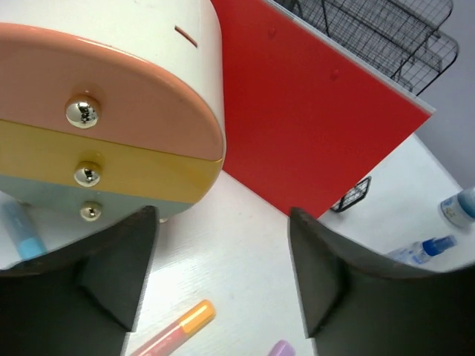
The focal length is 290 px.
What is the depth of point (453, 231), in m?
0.600
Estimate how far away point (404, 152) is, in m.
0.690
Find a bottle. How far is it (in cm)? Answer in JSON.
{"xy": [419, 252], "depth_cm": 41.3}
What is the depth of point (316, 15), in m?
0.739
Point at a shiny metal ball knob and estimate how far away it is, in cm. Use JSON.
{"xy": [83, 109], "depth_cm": 19.1}
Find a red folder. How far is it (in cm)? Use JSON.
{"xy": [314, 120], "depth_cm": 36.7}
